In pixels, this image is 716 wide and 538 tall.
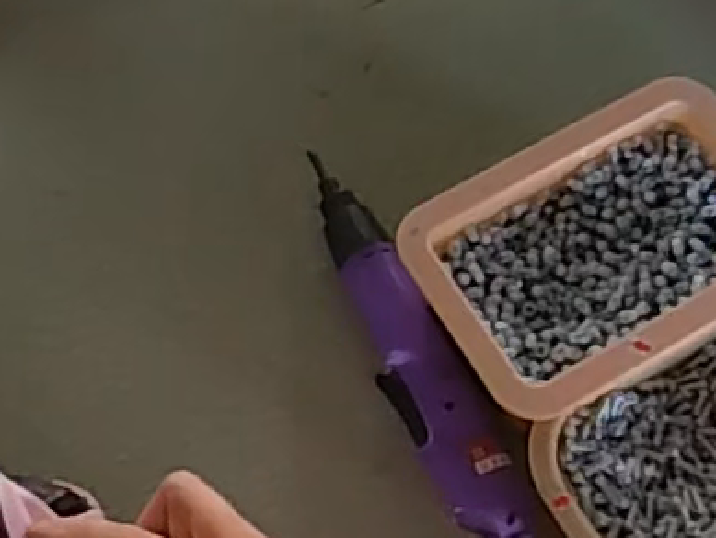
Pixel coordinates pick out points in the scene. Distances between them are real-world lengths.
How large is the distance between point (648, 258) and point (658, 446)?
10.3 cm

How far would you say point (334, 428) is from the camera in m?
0.623

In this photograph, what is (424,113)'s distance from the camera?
78.5 centimetres

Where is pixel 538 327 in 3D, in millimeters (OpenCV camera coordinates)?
(98, 31, 560)

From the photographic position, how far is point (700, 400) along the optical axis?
56.7cm

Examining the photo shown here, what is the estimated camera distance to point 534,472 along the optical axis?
522 millimetres

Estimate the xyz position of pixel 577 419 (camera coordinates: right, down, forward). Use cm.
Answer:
(11.4, 7.8, 53.7)

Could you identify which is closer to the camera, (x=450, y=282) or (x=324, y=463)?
(x=450, y=282)

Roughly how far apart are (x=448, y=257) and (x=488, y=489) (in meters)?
0.128

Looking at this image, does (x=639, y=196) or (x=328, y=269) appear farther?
(x=328, y=269)

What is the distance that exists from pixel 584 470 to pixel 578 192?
0.536 ft

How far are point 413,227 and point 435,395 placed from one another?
9.7 cm

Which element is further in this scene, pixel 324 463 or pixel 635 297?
pixel 324 463

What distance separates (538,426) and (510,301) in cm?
7.5

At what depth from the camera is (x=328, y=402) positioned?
2.061ft

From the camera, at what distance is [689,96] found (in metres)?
0.598

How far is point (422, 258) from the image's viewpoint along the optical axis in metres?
0.557

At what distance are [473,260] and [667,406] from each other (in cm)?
13.1

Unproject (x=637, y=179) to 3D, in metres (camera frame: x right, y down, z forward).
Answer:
(0.162, -0.052, 0.595)

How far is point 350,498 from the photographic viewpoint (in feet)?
1.993

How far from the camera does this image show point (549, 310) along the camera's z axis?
0.567m
